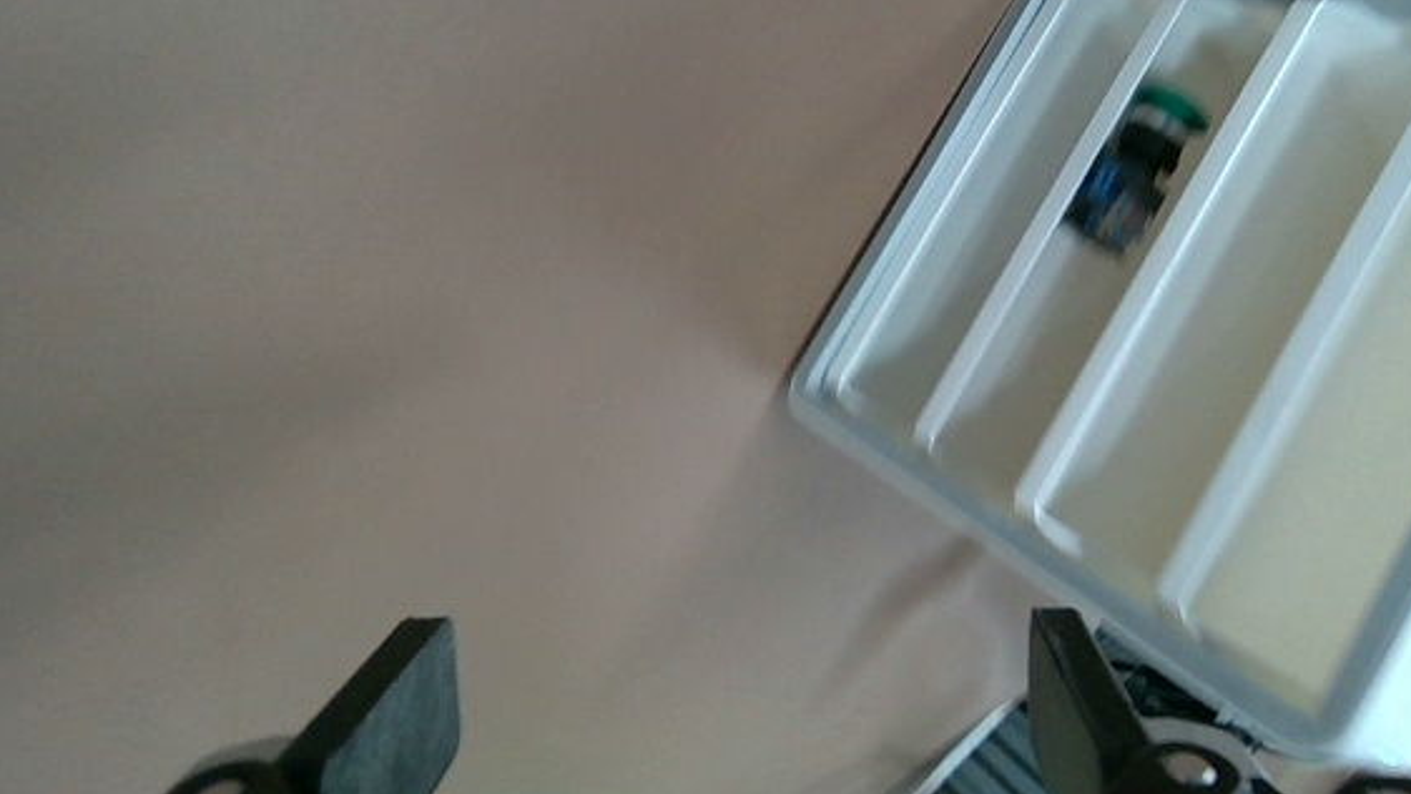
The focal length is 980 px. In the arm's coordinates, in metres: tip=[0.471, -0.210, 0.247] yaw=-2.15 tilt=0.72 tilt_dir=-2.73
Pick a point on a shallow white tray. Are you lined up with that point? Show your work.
Shallow white tray: pixel (1053, 217)
Where the gripper would land if lowered straight down: (360, 198)
Gap right in the picture ≈ 0.276 m
Gap up in the picture ≈ -0.053 m
Picture right, in the arm's axes = (cos(yaw), sin(yaw)) = (cos(-2.15), sin(-2.15)) = (-0.547, -0.837)
Picture up, in the arm's axes = (-sin(yaw), cos(yaw)) = (0.837, -0.547)
Move = gap right × picture right + gap up × picture up = 0.276 × (-0.547, -0.837) + (-0.053) × (0.837, -0.547) = (-0.195, -0.202) m
Target = tip + move = (0.471, -0.210) + (-0.195, -0.202) = (0.276, -0.412) m
Length of the move = √((-0.195)² + (-0.202)²) = 0.281 m
Lined up (within 0.02 m)? 0.281 ≥ 0.02, so no
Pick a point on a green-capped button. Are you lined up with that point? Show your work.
Green-capped button: pixel (1136, 167)
Where the gripper would land if lowered straight down: (360, 198)
Gap right in the picture ≈ 0.307 m
Gap up in the picture ≈ -0.029 m (measured in the arm's xy plane; from this camera angle, the point appears above the landing spot)
Picture right, in the arm's axes = (cos(yaw), sin(yaw)) = (cos(-2.15), sin(-2.15)) = (-0.547, -0.837)
Picture up, in the arm's axes = (-sin(yaw), cos(yaw)) = (0.837, -0.547)
Move = gap right × picture right + gap up × picture up = 0.307 × (-0.547, -0.837) + (-0.029) × (0.837, -0.547) = (-0.192, -0.241) m
Target = tip + move = (0.471, -0.210) + (-0.192, -0.241) = (0.279, -0.451) m
Length of the move = √((-0.192)² + (-0.241)²) = 0.308 m
Lined up (within 0.02 m)? 0.308 ≥ 0.02, so no
